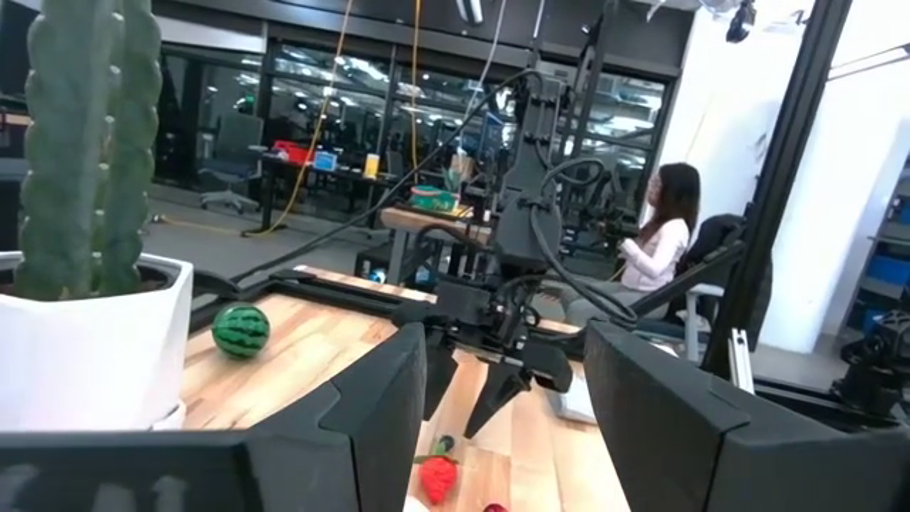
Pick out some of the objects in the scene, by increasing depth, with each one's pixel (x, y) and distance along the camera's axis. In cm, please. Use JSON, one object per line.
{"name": "green cactus", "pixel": [93, 88], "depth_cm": 29.2}
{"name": "white plant pot", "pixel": [108, 363], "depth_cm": 30.1}
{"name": "red strawberry", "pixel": [437, 474], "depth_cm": 37.4}
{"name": "green watermelon ball", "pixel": [239, 330], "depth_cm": 51.7}
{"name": "green basket", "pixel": [424, 196], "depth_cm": 238.7}
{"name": "yellow cup", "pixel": [371, 162], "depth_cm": 421.0}
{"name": "blue box", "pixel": [324, 161], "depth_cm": 440.1}
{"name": "red box", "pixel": [296, 154], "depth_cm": 448.5}

